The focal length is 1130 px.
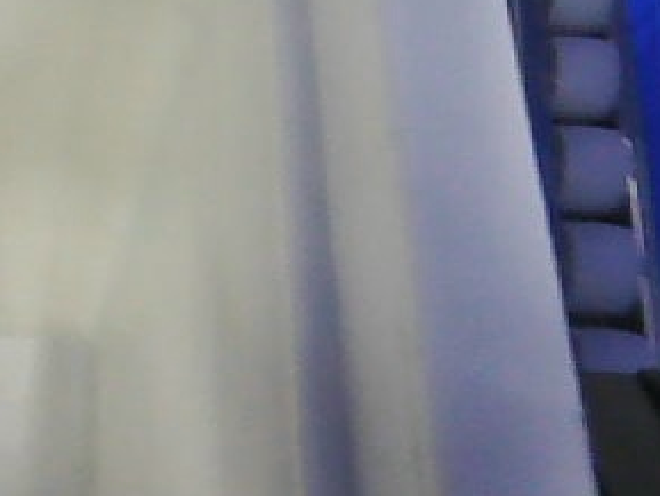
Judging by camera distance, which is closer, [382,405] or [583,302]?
[382,405]

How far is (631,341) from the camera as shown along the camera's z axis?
0.36 m

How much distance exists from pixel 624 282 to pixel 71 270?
0.19 metres

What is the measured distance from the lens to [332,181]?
0.459 feet

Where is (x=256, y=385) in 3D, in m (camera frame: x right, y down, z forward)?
(-0.011, 0.020, 0.165)

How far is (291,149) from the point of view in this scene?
155mm

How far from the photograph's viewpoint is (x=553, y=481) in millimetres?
109

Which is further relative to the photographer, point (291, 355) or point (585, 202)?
point (585, 202)

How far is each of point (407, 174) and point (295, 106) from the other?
0.04 metres

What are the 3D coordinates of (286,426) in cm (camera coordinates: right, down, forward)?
(-0.6, 2.2, 14.3)

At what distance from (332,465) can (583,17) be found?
0.30m

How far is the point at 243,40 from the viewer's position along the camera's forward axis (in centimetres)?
17.3

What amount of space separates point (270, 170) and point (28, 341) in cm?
17.4

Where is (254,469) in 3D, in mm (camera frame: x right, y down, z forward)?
(-11, 31, 161)

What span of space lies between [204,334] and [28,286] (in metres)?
0.10

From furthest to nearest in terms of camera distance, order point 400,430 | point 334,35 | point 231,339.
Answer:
point 231,339, point 334,35, point 400,430

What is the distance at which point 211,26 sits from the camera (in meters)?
0.18

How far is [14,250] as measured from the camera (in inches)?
10.59

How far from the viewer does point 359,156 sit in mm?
134

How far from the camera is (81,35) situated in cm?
19.8

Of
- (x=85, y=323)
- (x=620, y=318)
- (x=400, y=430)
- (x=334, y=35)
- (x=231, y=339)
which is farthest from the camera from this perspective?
(x=620, y=318)

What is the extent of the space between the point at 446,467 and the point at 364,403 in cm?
1.3
